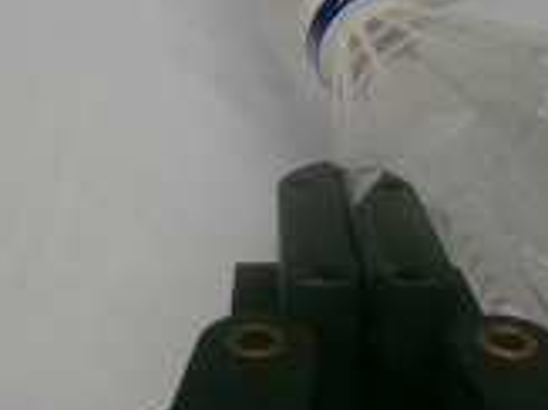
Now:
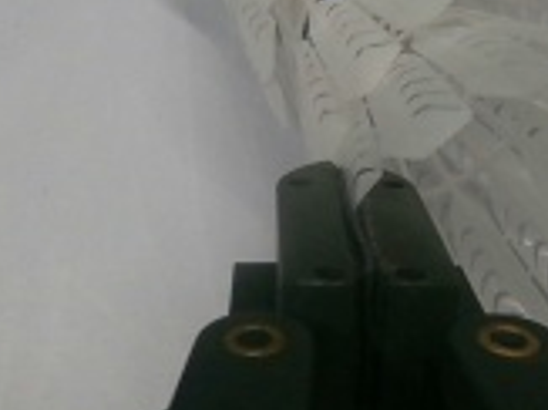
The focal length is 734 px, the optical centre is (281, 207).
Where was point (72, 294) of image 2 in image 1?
[96, 92]
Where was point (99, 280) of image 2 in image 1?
[118, 81]
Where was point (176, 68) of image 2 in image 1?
out of view
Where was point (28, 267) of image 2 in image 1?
[61, 75]
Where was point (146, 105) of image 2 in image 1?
out of view
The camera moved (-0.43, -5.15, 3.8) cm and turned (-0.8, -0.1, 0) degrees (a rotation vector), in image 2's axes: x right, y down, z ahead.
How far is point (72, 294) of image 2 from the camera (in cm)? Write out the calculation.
Match in image 1: (96, 92)
Lens distortion: small
Without the rotation = (96, 92) rotated by (0.8, 0.1, 0) degrees = (97, 82)
Parallax in y = 82 - 294 = -212 px
Pixels from centre = 82 - 207 = -125 px
Depth = (focal length · move down - pixels from centre · move ahead) / parallax = (734 · (-5.15) - (-125) · 3.8) / (-212) = (-3780.1 - (-475)) / (-212) = -3305.1 / (-212) = 15.6 cm
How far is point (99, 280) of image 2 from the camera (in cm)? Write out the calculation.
Match in image 1: (118, 81)
Lens distortion: small
Without the rotation = (118, 81) rotated by (0.8, 0.1, 0) degrees = (119, 70)
Parallax in y = 70 - 280 = -210 px
Pixels from centre = 70 - 207 = -137 px
Depth = (focal length · move down - pixels from centre · move ahead) / parallax = (734 · (-5.15) - (-137) · 3.8) / (-210) = (-3780.1 - (-520.6)) / (-210) = -3259.5 / (-210) = 15.5 cm
